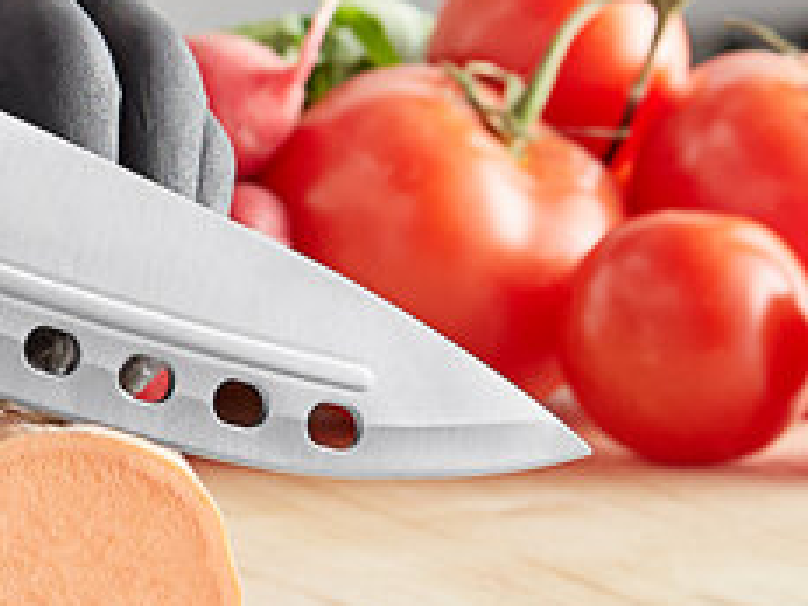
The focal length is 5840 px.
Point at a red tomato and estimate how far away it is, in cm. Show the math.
Pixel: (445, 211)
Endpoints: (306, 117), (564, 292)
Size in the image = sqrt((564 - 306)**2 + (292 - 117)**2) = 312 px
True size ~ 6.2 cm
Distance = focal length * true size / size in the image = 5840 * 6.2 / 312 = 116.1 cm
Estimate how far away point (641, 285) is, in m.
1.128
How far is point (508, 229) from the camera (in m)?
1.156
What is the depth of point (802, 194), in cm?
116.3
